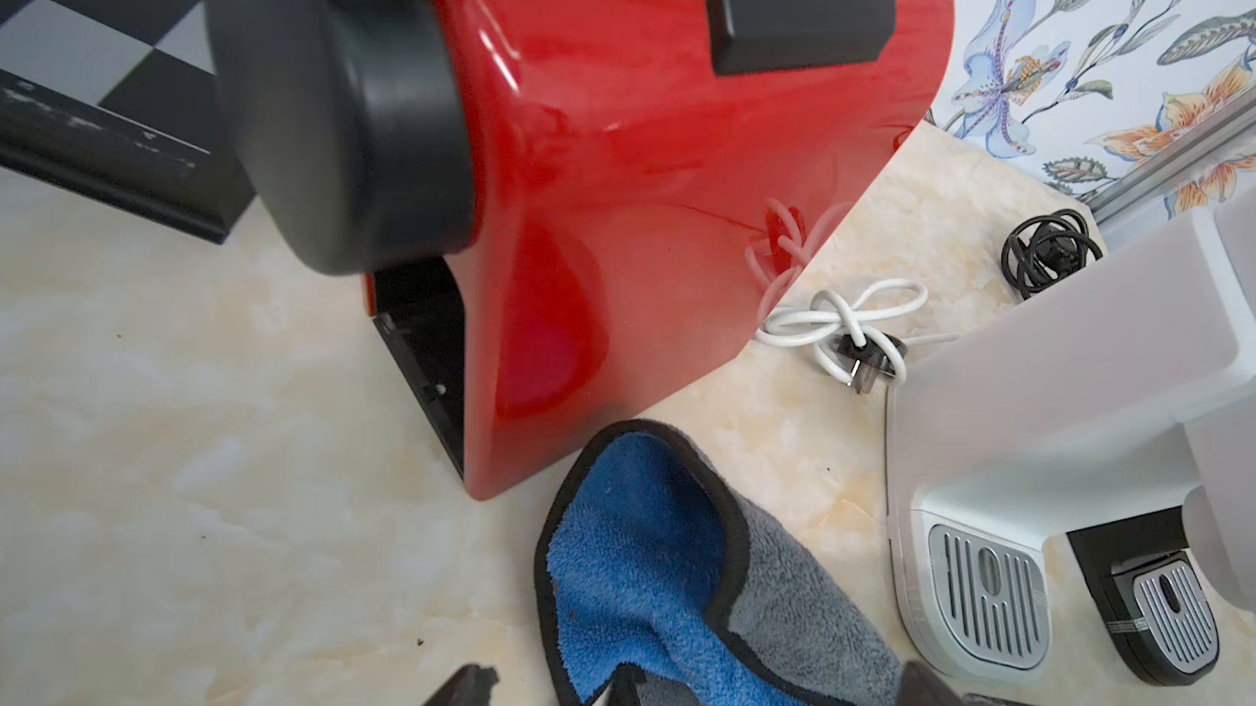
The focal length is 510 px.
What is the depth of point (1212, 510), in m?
0.21
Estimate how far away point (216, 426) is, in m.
0.20
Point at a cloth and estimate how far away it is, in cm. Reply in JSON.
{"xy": [760, 652], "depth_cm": 17.0}
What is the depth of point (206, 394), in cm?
20.4
